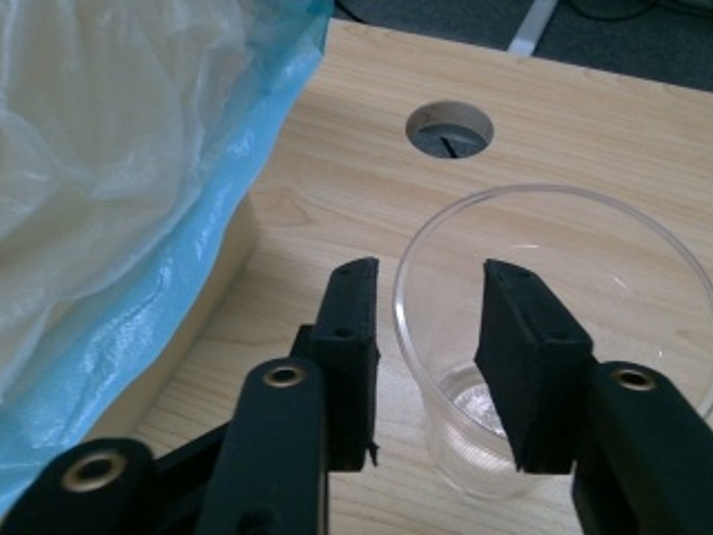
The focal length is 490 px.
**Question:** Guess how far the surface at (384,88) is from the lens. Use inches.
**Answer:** Estimated at 11.7in.

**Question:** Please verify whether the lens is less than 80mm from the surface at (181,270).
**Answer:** No.

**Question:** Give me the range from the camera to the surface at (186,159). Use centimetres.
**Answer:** The surface at (186,159) sits about 14.5cm away.

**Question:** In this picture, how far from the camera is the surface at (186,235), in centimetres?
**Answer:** Somewhere near 14.7cm.

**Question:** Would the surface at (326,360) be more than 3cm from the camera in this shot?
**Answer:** Yes.

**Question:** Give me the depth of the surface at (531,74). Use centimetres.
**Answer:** The depth is 29.6cm.

